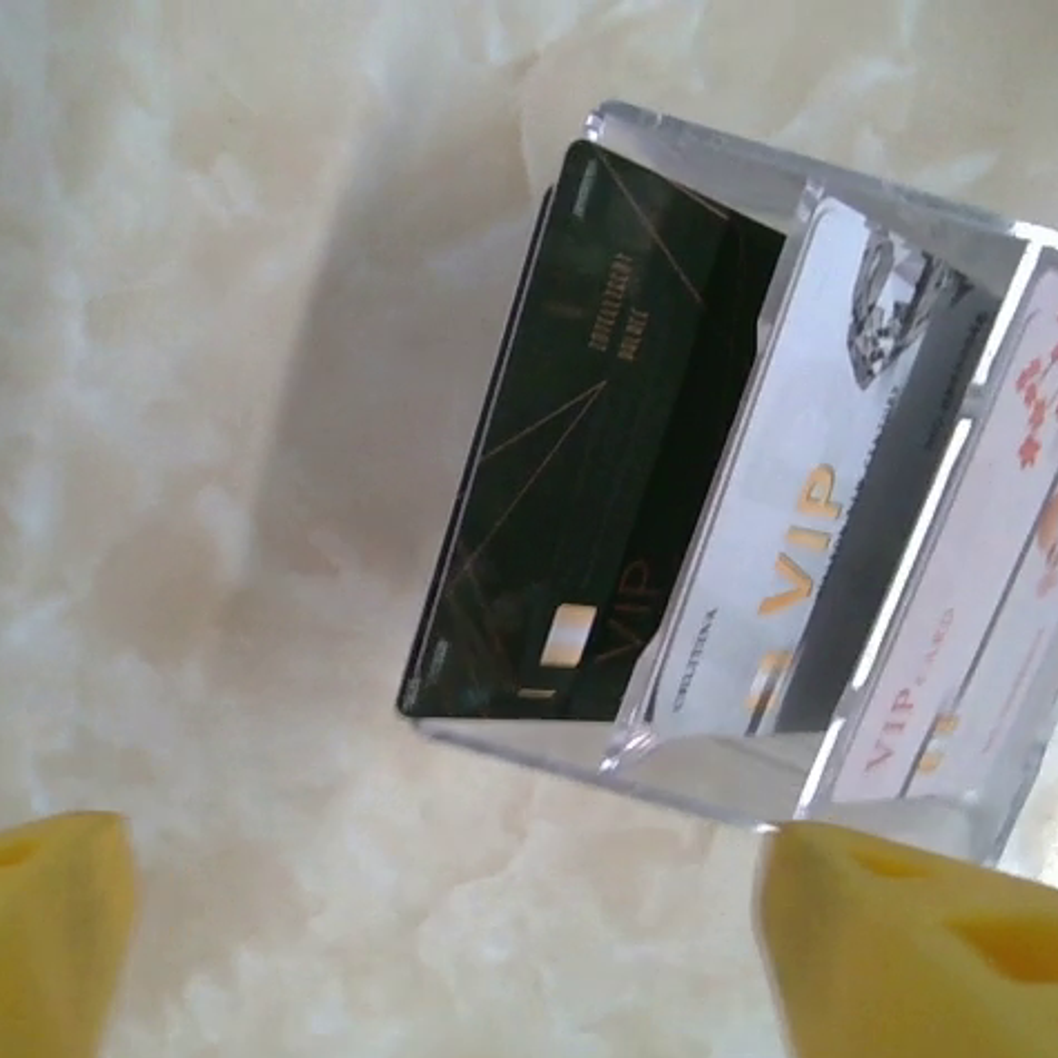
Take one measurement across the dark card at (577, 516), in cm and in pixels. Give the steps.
Physical size ≈ 8.9 cm
Edge pixels: (519, 718), (674, 185)
Size in pixels = √((674 - 519)² + (718 - 185)²) = 555 px
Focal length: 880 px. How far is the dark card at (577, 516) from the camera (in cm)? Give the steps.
Depth = focal length × physical size / size in pixels = 880 × 8.9 / 555 = 14.1 cm
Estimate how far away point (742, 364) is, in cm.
14.7
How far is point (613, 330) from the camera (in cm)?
13.5
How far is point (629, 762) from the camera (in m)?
0.14
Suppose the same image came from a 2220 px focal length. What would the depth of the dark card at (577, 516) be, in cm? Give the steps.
Depth = focal length × physical size / size in pixels = 2220 × 8.9 / 555 = 35.6 cm
